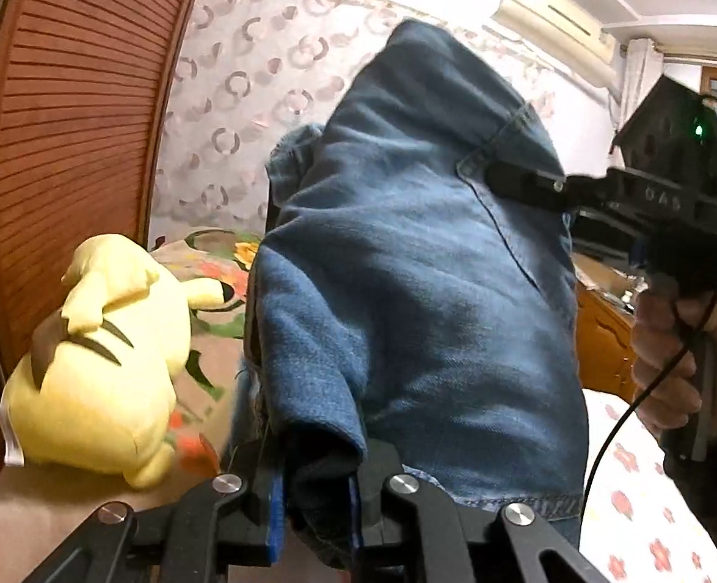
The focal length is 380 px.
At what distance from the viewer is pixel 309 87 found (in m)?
1.670

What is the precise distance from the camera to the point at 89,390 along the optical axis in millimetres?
305

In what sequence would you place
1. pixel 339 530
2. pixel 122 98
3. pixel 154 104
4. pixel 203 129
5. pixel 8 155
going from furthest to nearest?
1. pixel 203 129
2. pixel 154 104
3. pixel 122 98
4. pixel 8 155
5. pixel 339 530

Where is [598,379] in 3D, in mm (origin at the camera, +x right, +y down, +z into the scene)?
(1121, 375, 1469)

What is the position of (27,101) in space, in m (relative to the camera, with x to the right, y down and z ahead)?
(-0.456, -0.292, 0.334)

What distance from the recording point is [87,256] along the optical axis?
0.428 m

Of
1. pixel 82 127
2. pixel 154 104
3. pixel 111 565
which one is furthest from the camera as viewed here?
pixel 154 104

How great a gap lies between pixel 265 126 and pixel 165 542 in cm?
191.9

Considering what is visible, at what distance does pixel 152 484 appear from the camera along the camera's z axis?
0.379 metres

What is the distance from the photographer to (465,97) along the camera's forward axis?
0.566 feet

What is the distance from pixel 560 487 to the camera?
11.1 cm

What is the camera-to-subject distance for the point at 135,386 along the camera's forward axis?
35.5 cm

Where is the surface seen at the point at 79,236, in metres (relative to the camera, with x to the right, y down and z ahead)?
(-0.559, -0.126, 0.612)

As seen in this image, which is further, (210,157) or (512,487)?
(210,157)

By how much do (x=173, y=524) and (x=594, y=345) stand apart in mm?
1895

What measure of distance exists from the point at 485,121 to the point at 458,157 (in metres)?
0.030

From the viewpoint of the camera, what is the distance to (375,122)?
17.2 cm

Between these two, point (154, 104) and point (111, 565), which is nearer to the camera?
point (111, 565)

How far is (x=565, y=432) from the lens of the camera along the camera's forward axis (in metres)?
0.123

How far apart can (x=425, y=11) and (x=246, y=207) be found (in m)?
1.429

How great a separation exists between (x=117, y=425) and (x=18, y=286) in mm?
343

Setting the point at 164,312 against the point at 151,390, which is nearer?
the point at 151,390

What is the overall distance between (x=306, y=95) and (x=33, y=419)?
1796mm
